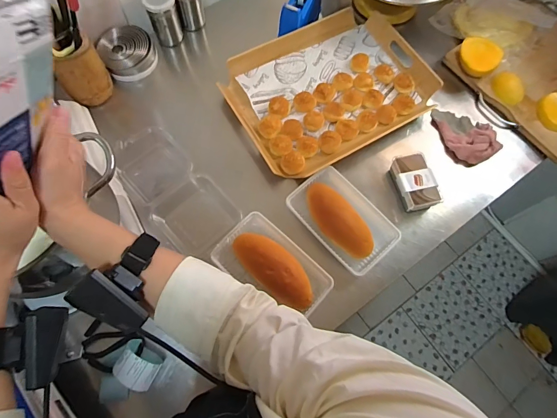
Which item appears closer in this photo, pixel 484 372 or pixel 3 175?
pixel 3 175

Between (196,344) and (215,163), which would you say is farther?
(215,163)

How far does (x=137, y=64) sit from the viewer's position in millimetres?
795

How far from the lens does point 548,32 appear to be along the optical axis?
832 mm

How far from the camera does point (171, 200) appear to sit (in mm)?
691

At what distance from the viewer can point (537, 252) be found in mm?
1376

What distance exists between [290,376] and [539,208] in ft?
4.64

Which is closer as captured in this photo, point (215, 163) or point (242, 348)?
point (242, 348)

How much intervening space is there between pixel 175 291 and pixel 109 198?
11.04 inches

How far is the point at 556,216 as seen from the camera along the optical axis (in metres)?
1.24

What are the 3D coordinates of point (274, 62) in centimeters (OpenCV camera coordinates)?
(-0.9, -34.2, 82.4)

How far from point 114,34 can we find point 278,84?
375 mm

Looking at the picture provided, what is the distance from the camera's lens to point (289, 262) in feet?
2.00

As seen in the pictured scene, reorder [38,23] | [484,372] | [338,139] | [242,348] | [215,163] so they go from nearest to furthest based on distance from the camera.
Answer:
[38,23], [242,348], [338,139], [215,163], [484,372]

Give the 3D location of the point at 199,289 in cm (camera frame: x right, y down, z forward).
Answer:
(-8.0, 8.0, 35.4)

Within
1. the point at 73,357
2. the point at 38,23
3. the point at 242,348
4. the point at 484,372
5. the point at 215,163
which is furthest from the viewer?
the point at 484,372

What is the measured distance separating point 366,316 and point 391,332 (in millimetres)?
107

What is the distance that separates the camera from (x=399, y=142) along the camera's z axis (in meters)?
0.78

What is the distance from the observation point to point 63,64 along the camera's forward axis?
2.197 ft

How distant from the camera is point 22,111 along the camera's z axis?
28.4cm

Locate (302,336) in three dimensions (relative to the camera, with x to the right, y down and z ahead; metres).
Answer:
(0.021, 0.110, 0.303)

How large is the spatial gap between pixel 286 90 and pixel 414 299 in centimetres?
101.7

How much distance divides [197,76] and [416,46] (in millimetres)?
592
